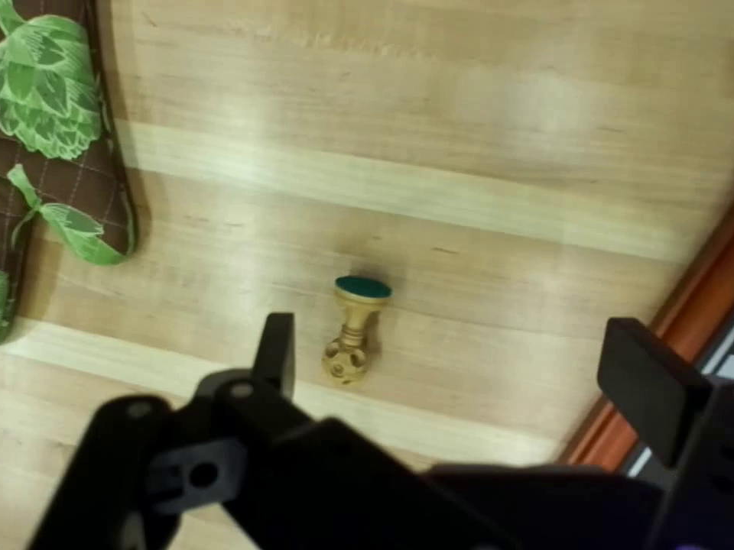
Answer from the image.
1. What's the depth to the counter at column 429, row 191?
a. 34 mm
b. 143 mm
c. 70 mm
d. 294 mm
d. 294 mm
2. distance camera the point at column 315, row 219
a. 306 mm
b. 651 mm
a. 306 mm
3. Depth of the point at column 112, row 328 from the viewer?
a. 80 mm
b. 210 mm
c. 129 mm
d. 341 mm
d. 341 mm
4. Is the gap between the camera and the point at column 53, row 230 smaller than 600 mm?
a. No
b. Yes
b. Yes
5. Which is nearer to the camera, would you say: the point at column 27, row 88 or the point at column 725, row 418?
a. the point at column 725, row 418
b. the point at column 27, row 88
a. the point at column 725, row 418
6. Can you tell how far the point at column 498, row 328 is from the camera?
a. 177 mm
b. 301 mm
b. 301 mm
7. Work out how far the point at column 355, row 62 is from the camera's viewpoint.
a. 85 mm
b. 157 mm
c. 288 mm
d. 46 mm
c. 288 mm
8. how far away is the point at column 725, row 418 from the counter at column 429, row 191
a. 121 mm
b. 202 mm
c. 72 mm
b. 202 mm
